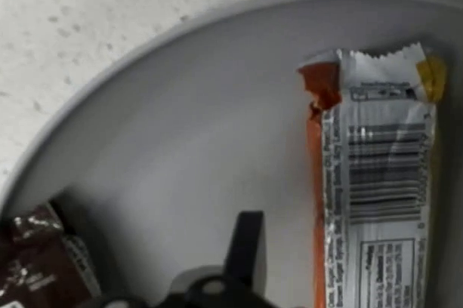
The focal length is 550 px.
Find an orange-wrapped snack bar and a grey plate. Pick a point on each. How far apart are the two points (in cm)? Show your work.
Orange-wrapped snack bar: pixel (377, 92), depth ≈ 17.5 cm
Grey plate: pixel (169, 149), depth ≈ 18.8 cm
Difference across the image ≈ 7.1 cm
Depth difference = 18.8 - 17.5 = 1.3 cm
Straight-line distance = √(difference across the image² + depth difference²) = √(7.1² + 1.3²) = 7.2 cm
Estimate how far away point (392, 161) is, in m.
0.179
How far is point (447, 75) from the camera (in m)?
0.187
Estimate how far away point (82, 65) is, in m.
0.177
